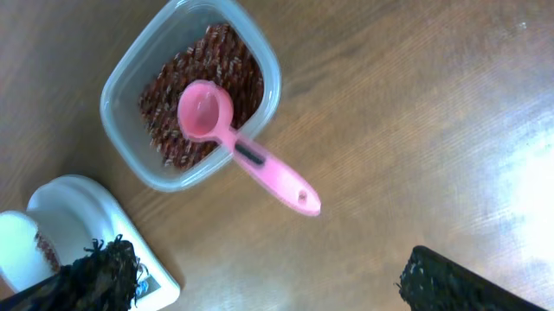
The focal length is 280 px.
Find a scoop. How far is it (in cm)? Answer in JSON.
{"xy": [204, 111], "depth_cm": 23.2}
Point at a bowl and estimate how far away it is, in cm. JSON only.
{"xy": [176, 28], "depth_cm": 22.6}
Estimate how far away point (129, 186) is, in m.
0.36
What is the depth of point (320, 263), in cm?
30.0
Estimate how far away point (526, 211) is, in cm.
23.0
